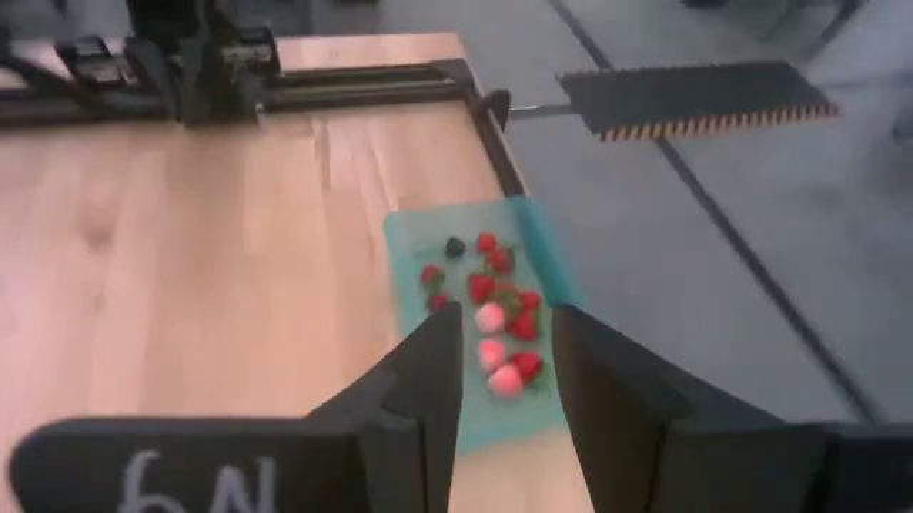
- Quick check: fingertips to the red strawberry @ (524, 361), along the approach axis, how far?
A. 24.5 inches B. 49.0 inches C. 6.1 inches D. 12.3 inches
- D
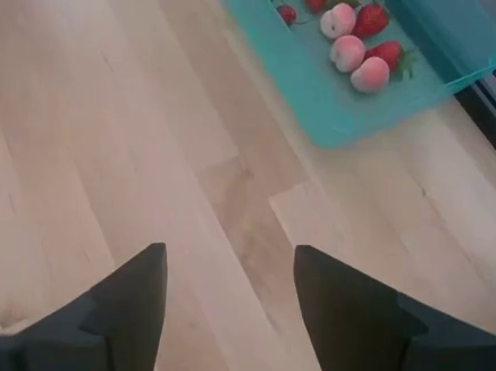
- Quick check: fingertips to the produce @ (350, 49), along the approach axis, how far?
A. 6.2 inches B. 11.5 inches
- B
